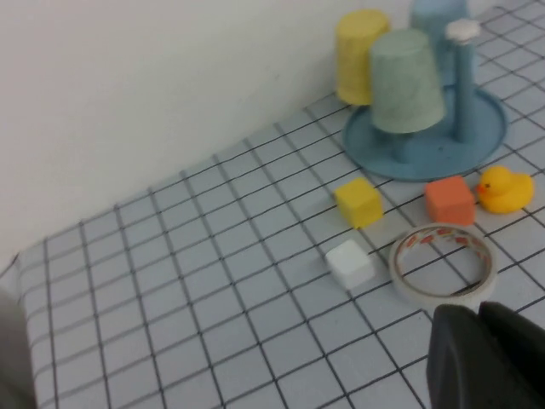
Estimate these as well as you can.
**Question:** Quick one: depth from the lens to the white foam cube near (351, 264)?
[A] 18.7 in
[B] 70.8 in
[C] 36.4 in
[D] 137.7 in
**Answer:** A

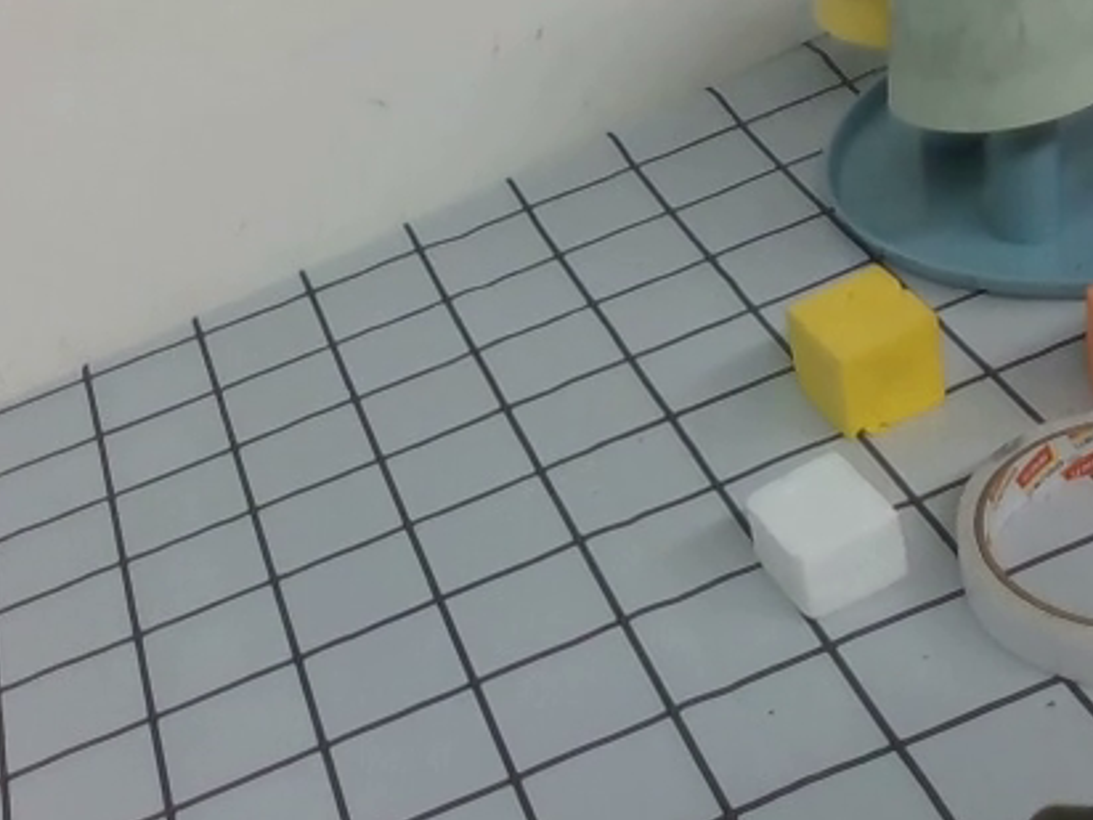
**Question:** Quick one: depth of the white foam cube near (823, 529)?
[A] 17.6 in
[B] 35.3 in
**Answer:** A

